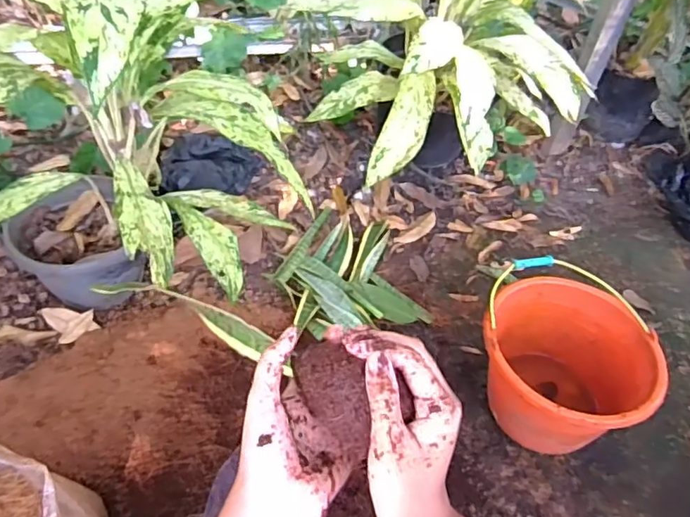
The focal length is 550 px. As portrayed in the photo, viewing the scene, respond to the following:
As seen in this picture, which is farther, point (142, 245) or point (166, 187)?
point (166, 187)

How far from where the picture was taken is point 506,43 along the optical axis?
3.240ft

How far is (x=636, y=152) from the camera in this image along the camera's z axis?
1.492 metres

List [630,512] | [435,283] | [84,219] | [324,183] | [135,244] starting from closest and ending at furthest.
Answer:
[135,244], [630,512], [84,219], [435,283], [324,183]

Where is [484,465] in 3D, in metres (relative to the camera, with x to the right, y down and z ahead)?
(0.228, 0.335, 0.893)

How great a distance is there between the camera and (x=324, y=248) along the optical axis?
48.36 inches

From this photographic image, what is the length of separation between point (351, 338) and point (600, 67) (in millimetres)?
1189

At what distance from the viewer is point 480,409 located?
3.150ft

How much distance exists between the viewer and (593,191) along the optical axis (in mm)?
1398

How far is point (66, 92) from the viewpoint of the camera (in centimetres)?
80.0

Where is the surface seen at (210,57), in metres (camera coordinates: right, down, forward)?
(-0.335, -0.507, 1.376)

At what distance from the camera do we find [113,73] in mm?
609

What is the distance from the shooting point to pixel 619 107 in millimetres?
1440

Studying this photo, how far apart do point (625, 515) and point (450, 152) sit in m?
0.860

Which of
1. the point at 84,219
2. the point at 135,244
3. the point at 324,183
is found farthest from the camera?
the point at 324,183

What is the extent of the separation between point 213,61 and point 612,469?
124.4 cm

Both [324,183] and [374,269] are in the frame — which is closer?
[374,269]

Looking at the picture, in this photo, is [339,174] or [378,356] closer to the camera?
[378,356]

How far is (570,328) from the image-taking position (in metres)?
0.957

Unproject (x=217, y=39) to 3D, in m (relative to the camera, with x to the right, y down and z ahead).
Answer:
(-0.322, -0.557, 1.384)

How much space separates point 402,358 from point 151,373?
0.678 m

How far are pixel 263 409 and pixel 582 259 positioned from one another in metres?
1.044

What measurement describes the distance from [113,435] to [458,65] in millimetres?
826
